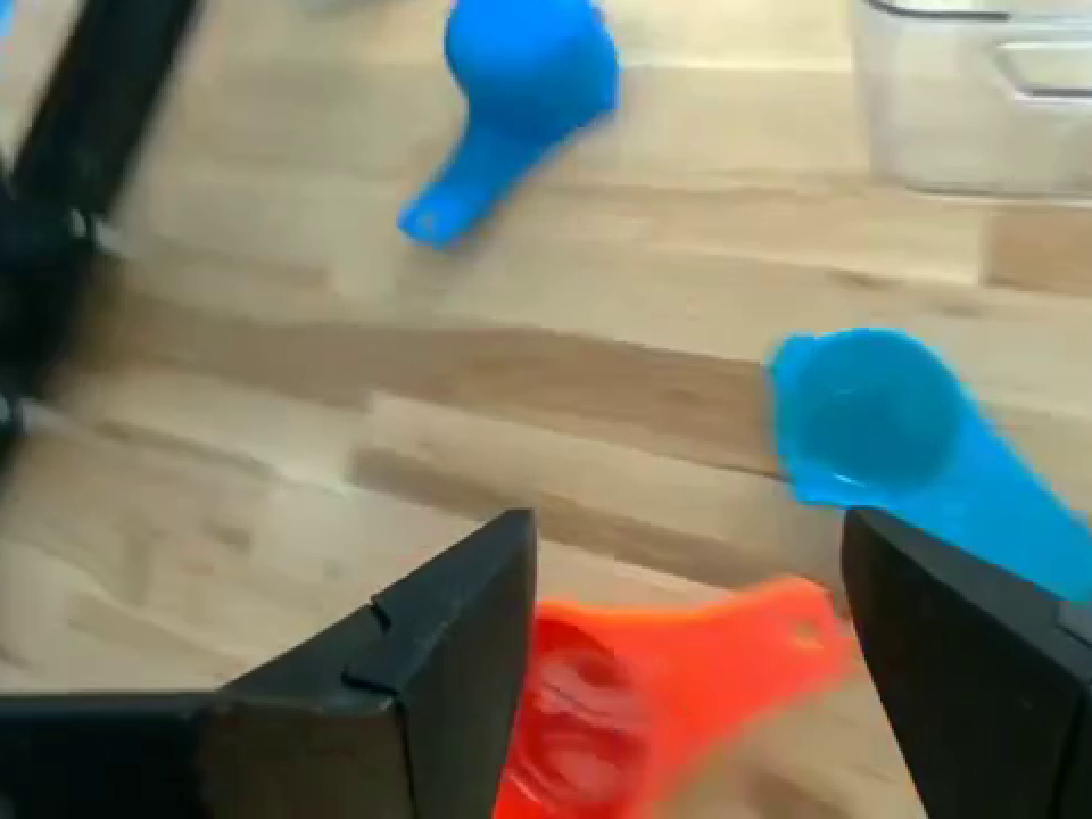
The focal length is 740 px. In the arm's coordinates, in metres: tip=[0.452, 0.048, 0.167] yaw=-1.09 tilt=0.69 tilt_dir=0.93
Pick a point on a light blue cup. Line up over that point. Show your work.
Light blue cup: at (886, 422)
Spot straight below the gripper: (803, 571)
Error right in the image ≈ 0.028 m
Error up in the image ≈ 0.052 m
Image right, in the arm's axes = (cos(yaw), sin(yaw)) = (cos(-1.09), sin(-1.09)) = (0.462, -0.887)
Image up, in the arm's axes = (-sin(yaw), cos(yaw)) = (0.887, 0.462)
Move = error right × image right + error up × image up = 0.028 × (0.462, -0.887) + 0.052 × (0.887, 0.462) = (0.059, -0.001) m
New position = tip + move = (0.452, 0.048) + (0.059, -0.001) = (0.511, 0.047) m
Length of the move = √(0.059² + (-0.001)²) = 0.059 m
Already lined up (within 0.02 m)? 0.059 ≥ 0.02, so no
